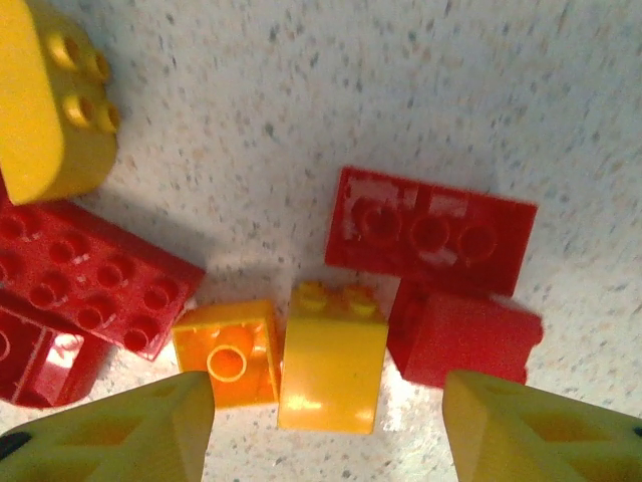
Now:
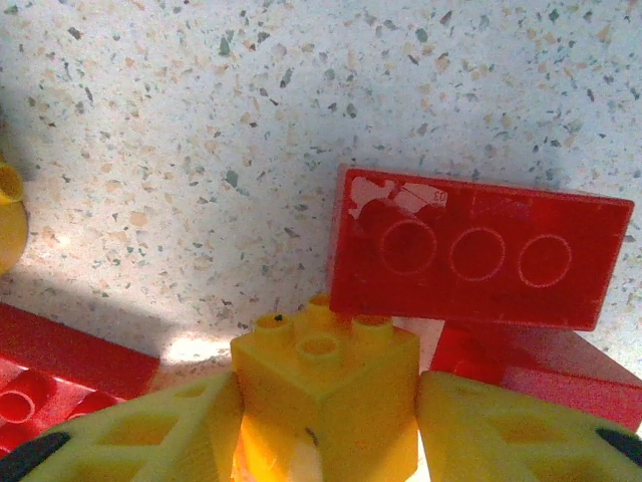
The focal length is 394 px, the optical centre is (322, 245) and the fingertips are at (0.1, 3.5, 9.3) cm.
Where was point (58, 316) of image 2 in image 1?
[128, 226]
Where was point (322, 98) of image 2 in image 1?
[338, 75]
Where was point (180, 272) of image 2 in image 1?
[223, 198]
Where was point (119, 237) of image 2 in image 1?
[182, 168]
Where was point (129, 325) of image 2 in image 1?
[180, 238]
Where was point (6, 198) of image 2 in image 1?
[113, 127]
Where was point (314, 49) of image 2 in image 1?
[335, 41]
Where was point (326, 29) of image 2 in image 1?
[345, 27]
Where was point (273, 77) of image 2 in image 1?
[305, 58]
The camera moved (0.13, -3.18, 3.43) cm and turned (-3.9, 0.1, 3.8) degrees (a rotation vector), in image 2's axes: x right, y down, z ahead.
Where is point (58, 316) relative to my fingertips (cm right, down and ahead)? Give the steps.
Match in image 1: (128, 226)
Lens distortion: small
Without the rotation = (128, 226) rotated by (3.9, -0.1, -3.8) degrees = (125, 212)
Parallax in y = 212 − 316 = -104 px
Pixels from centre = 212 − 245 = -33 px
Depth = (focal length × move down − pixels from centre × move ahead) ÷ parallax = (394 × (-3.18) − (-33) × 3.43) ÷ (-104) = (-1252.92 − (-113.19)) ÷ (-104) = -1139.73 ÷ (-104) = 11.0 cm
Right of the camera = (x − centre x) × depth ÷ focal length = (58 − 322) × 11.0 ÷ 394 = -7.4 cm
Down from the camera = (y − centre y) × depth ÷ focal length = (316 − 245) × 11.0 ÷ 394 = 2.0 cm
From the fingertips = (right, down, depth) − fingertips = (-7.4, 2.0, 11.0) − (0.1, 3.5, 9.3) = (-7.5, -1.5, 1.7) cm
Would the fingertips close on that exact spot? no
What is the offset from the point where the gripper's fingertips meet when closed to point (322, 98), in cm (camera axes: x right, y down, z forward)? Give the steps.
Match in image 1: (338, 75)
Lens distortion: small
Without the rotation = (338, 75) rotated by (3.9, -0.1, -3.8) degrees = (325, 42)
Parallax in y = 42 − 98 = -56 px
Pixels from centre = 42 − 245 = -203 px
Depth = (focal length × move down − pixels from centre × move ahead) ÷ parallax = (394 × (-3.18) − (-203) × 3.43) ÷ (-56) = (-1252.92 − (-696.29)) ÷ (-56) = -556.63 ÷ (-56) = 9.9 cm
Right of the camera = (x − centre x) × depth ÷ focal length = (322 − 322) × 9.9 ÷ 394 = 0.0 cm
Down from the camera = (y − centre y) × depth ÷ focal length = (98 − 245) × 9.9 ÷ 394 = -3.7 cm
From the fingertips = (right, down, depth) − fingertips = (0.0, -3.7, 9.9) − (0.1, 3.5, 9.3) = (-0.1, -7.2, 0.6) cm
Would the fingertips close on that exact spot? no
